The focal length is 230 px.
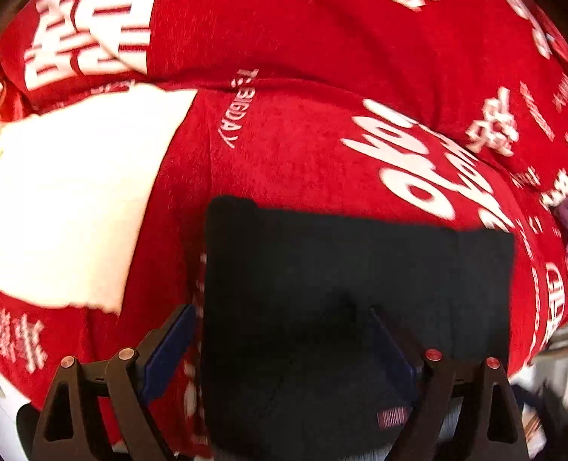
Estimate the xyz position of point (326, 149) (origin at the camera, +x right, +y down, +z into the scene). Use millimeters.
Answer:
(53, -102, 275)

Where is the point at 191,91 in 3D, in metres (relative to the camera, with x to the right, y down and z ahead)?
(-0.144, -0.223, 0.299)

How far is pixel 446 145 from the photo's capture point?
378 mm

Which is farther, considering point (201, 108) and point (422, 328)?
point (201, 108)

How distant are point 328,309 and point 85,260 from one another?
21.2 cm

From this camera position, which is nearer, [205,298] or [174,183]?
[205,298]

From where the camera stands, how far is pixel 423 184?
275 millimetres

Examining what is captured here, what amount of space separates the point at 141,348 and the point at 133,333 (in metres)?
0.112

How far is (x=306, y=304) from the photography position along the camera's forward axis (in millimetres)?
129

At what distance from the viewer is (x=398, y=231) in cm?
15.0

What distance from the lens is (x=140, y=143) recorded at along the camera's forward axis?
0.740 feet

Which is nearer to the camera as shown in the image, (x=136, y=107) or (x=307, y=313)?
(x=307, y=313)

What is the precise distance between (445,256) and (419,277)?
0.032 m

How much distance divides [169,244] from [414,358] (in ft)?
0.636

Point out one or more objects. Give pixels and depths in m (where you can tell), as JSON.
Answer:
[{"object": "white cloth", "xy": [69, 196]}, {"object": "red cover", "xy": [296, 154], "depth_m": 0.264}, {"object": "pants", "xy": [353, 286], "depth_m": 0.133}]

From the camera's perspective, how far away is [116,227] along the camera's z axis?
17.8 centimetres

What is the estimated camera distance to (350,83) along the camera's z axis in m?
0.323

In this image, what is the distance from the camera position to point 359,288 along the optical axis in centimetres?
13.3
